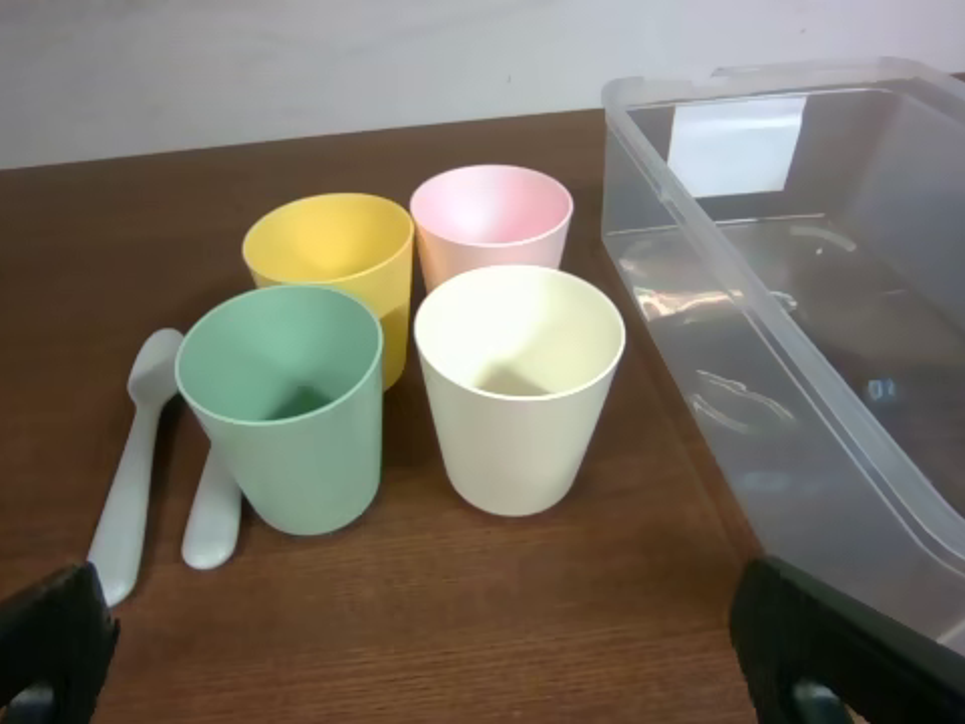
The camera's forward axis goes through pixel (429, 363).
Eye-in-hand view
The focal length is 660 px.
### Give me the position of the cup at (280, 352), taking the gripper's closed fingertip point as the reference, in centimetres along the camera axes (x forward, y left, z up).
(18.5, 6.3, 3.8)

